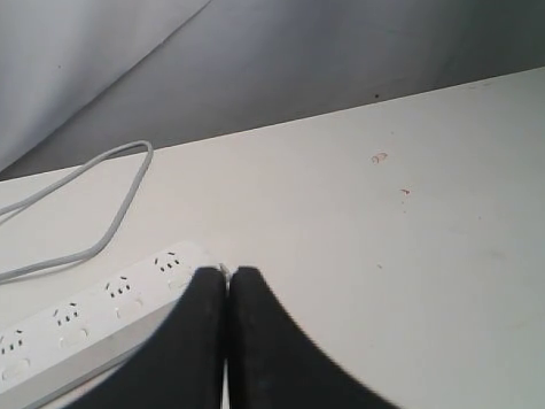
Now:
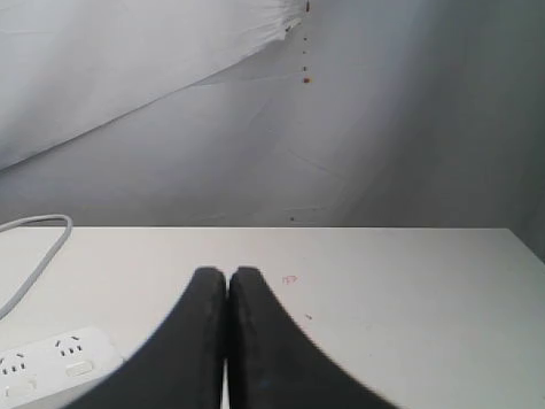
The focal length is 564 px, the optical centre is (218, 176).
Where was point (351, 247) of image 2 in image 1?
[445, 112]
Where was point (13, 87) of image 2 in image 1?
[66, 25]
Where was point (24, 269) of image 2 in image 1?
[116, 199]
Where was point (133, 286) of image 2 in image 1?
[220, 197]
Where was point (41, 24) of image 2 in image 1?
out of view
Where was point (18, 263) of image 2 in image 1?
[110, 195]
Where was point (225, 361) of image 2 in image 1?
on the gripper
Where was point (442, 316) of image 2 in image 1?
out of view
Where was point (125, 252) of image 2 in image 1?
[208, 165]
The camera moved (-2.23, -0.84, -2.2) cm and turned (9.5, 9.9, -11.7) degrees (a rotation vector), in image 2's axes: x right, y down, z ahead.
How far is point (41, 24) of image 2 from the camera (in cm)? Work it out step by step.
In image 1: out of view, so can't triangulate
Estimated depth ≈ 67.7 cm
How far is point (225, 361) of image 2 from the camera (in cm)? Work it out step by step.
In image 1: it moves with the camera, so can't triangulate
Estimated depth ≈ 10.3 cm
